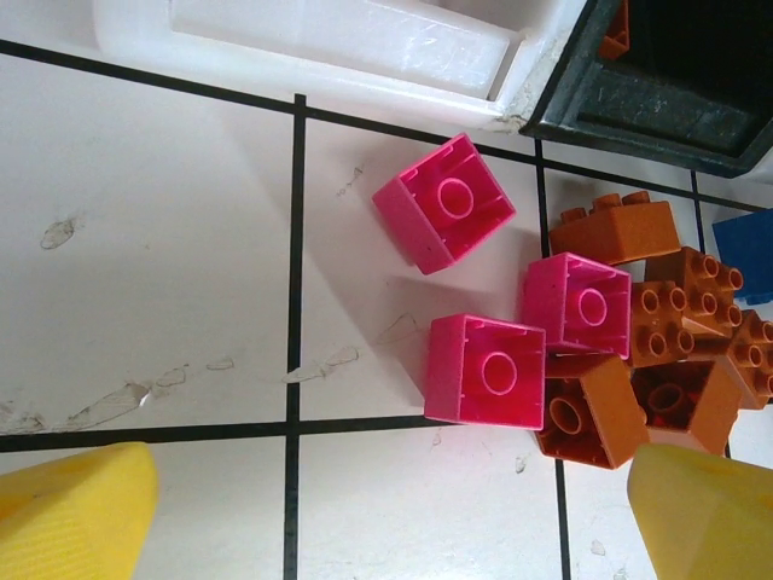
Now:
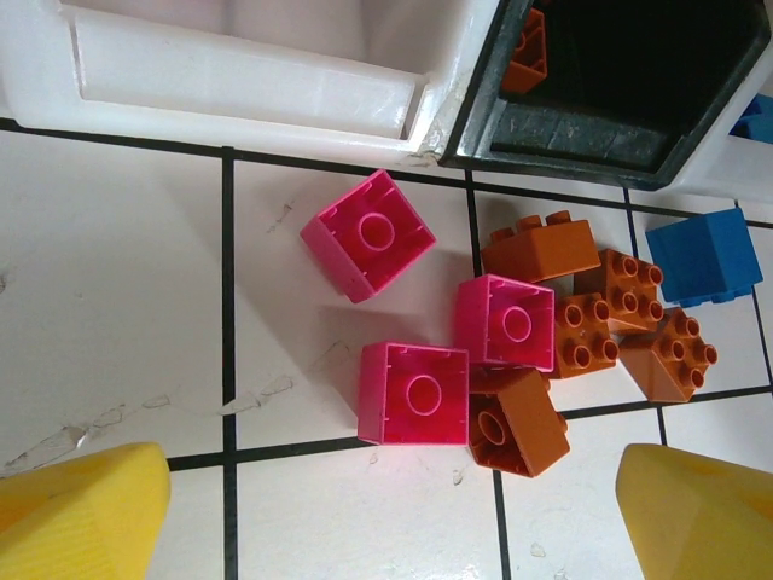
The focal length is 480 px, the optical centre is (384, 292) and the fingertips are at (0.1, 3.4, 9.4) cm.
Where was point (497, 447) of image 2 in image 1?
[568, 436]
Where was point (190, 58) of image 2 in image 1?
out of view
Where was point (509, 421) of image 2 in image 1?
[590, 407]
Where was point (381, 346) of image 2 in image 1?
[456, 318]
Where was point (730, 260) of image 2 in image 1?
out of view
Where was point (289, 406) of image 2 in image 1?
[353, 379]
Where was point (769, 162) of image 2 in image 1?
out of view
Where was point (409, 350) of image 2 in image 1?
[486, 325]
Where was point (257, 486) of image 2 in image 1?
[320, 460]
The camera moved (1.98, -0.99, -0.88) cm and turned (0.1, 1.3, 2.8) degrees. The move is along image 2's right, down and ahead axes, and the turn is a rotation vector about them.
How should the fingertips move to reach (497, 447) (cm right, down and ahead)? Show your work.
Same point in image 1: (568, 436)
Lens distortion: small
With the camera's turn undone = (568, 436) rotated by (-0.1, -1.3, -2.8) degrees = (562, 427)
Shift in x = 562 − 497 = 65 px
Pixels from centre = 562 − 384 = 178 px
Depth = (focal length × move right − pixels from centre × move ahead) ÷ shift = (480 × 1.98 − 178 × (-0.88)) ÷ 65 = (950.4 − (-156.64)) ÷ 65 = 1107.04 ÷ 65 = 17.0 cm
Right of the camera = (x − centre x) × depth ÷ focal length = (497 − 384) × 17.0 ÷ 480 = 4.0 cm
Down from the camera = (y − centre y) × depth ÷ focal length = (447 − 292) × 17.0 ÷ 480 = 5.5 cm
Offset = (right, down, depth) − fingertips = (4.0, 5.5, 17.0) − (0.1, 3.4, 9.4) = (3.9, 2.1, 7.6) cm
Between the fingers? no
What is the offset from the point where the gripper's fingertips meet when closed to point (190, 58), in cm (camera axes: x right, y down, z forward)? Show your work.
Same point in image 1: out of view, so can't triangulate
Estimated depth ≈ 12.1 cm
Right of the camera = (x − centre x) × depth ÷ focal length = (190 − 384) × 12.1 ÷ 480 = -4.9 cm
Down from the camera = (y − centre y) × depth ÷ focal length = (58 − 292) × 12.1 ÷ 480 = -5.9 cm
Offset = (right, down, depth) − fingertips = (-4.9, -5.9, 12.1) − (0.1, 3.4, 9.4) = (-5.0, -9.3, 2.7) cm
Between the fingers? no
